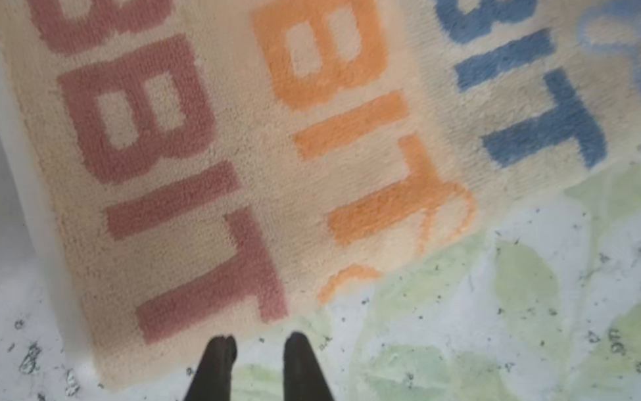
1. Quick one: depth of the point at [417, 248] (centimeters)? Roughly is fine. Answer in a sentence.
The point at [417, 248] appears at a camera distance of 17 centimeters.
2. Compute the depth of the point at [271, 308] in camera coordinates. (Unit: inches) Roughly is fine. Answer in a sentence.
Along the camera's viewing axis, the point at [271, 308] is 6 inches out.
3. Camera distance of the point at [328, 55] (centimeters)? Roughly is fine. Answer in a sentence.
The camera is separated from the point at [328, 55] by 14 centimeters.
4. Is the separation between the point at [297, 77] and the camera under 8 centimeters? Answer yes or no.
No.
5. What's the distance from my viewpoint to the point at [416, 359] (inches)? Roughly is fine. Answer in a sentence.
The distance between the lens and the point at [416, 359] is 7 inches.
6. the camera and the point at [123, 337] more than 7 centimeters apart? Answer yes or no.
Yes.
